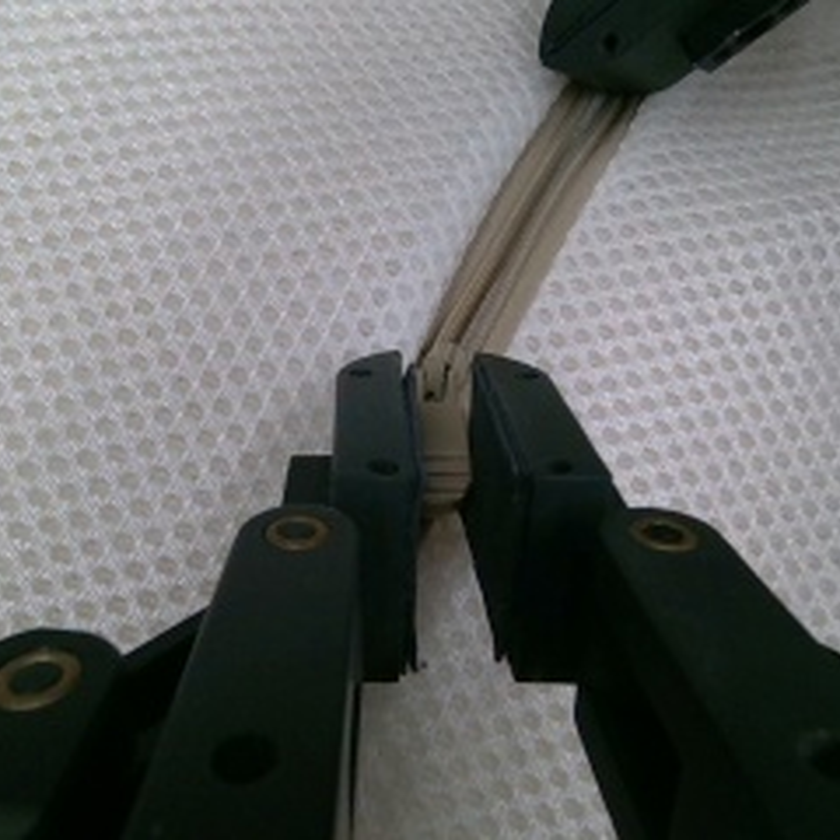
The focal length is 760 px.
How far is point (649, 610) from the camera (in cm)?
6.1
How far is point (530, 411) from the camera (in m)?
0.087
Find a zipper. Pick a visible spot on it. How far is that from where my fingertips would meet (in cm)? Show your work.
Where the fingertips would meet: at (453, 433), depth ≈ 11.2 cm
Zipper: at (568, 152), depth ≈ 13.6 cm
Ahead = object depth - fingertip depth = 13.6 - 11.2 = 2.4 cm
Right of the fingertips ≈ 2.3 cm
Down from the fingertips ≈ -5.0 cm
Total distance = sqrt(ahead^2 + right^2 + down^2) = sqrt(2.4^2 + 2.3^2 + (-5.0)^2) = 6.0 cm
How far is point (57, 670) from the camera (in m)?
0.060
